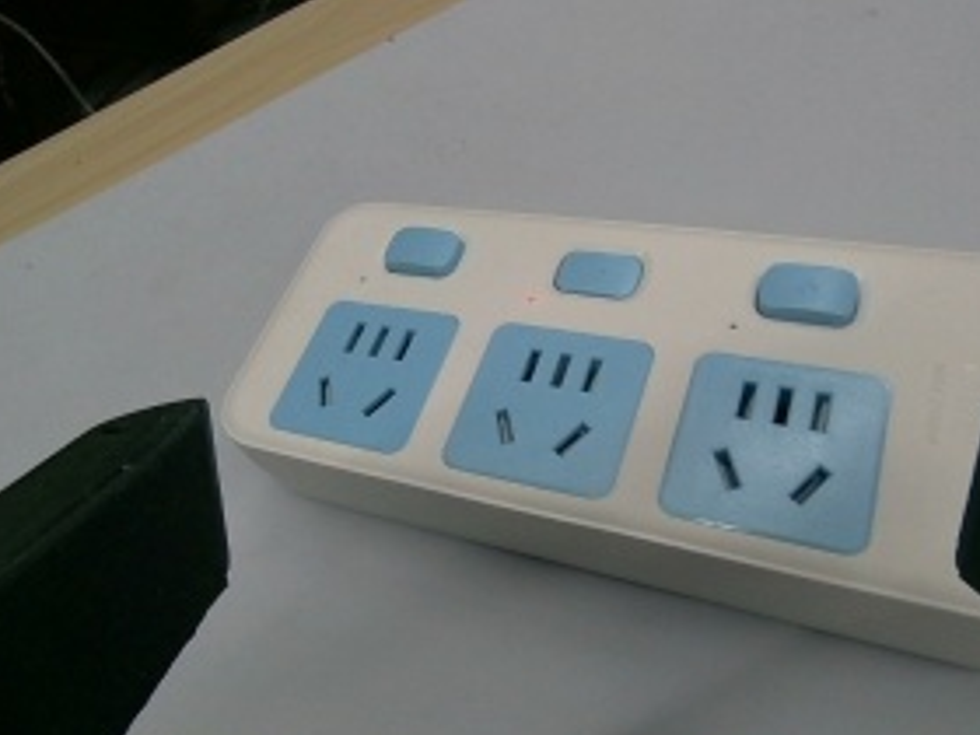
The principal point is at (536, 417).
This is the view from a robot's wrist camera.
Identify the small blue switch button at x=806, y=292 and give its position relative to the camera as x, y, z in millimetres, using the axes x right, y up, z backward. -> [51, 23, -142]
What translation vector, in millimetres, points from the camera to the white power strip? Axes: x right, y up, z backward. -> [24, 2, -140]
